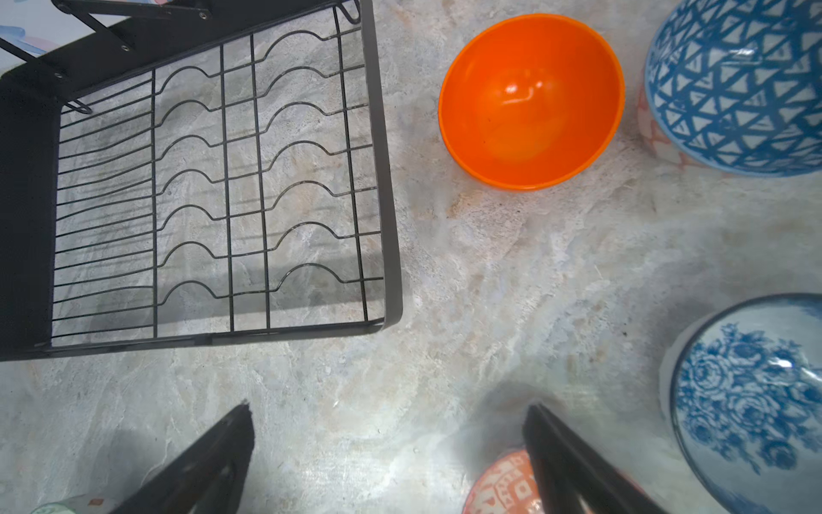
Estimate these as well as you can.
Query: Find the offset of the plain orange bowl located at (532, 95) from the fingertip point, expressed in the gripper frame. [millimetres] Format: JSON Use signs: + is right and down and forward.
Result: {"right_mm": 109, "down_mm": -93, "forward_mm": 177}
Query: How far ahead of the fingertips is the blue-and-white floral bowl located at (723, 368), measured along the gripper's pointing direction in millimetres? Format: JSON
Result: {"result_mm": 74}
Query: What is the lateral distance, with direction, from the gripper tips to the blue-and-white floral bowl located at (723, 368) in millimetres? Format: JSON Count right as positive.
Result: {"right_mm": 222}
